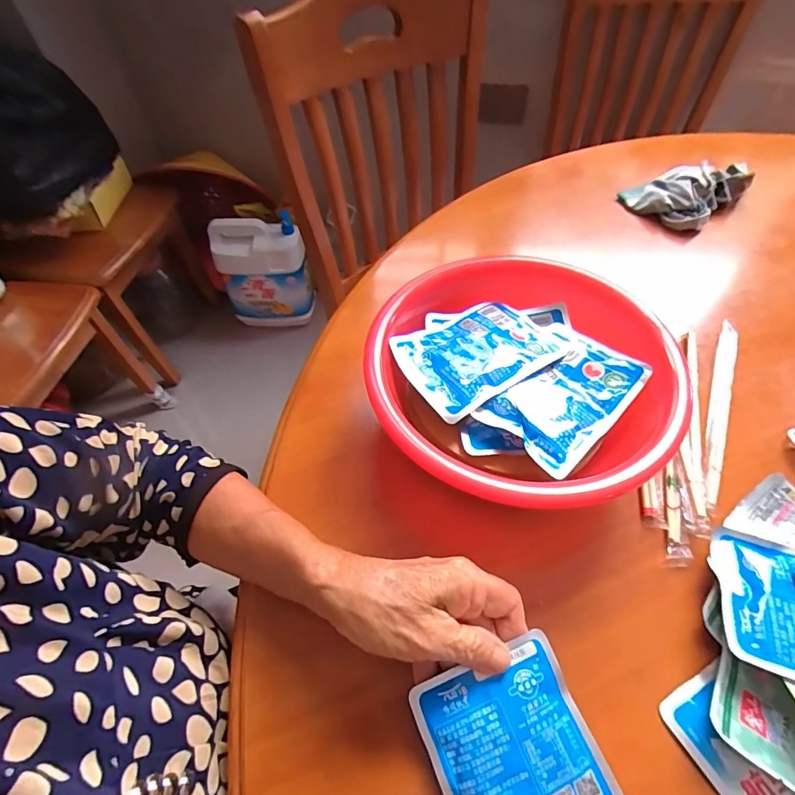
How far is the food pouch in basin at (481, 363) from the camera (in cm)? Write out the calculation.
Opposite edges: (431, 408), (557, 330)
Actual size ≈ 12.2 cm
Size in pixels = √((557 - 431)² + (408 - 330)²) = 148 px
Focal length ≈ 430 px
Depth = focal length × actual size / size in pixels = 430 × 12.2 / 148 = 35.4 cm
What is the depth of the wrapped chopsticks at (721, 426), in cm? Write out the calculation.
Opposite edges: (730, 322), (708, 504)
Actual size ≈ 15.9 cm
Size in pixels = √((730 - 708)² + (504 - 322)²) = 183 px
Depth = focal length × actual size / size in pixels = 430 × 15.9 / 183 = 37.4 cm
